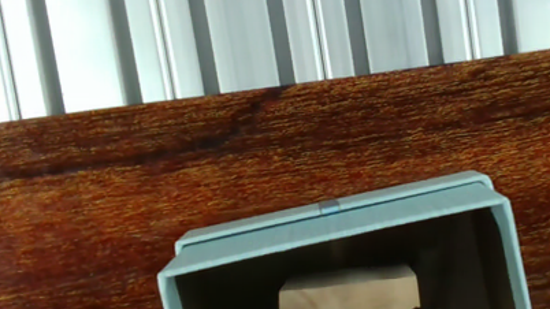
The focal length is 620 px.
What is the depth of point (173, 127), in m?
0.33
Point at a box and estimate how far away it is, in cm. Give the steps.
Position in the image: (428, 212)
Opposite edges: (165, 266), (521, 261)
Span in the image = √((521 - 165)² + (266 - 261)²) = 356 px
Real span ≈ 14.9 cm
Depth = focal length · real span / span in the image = 620 · 14.9 / 356 = 25.9 cm
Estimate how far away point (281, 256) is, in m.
0.32
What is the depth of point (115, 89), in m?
0.33
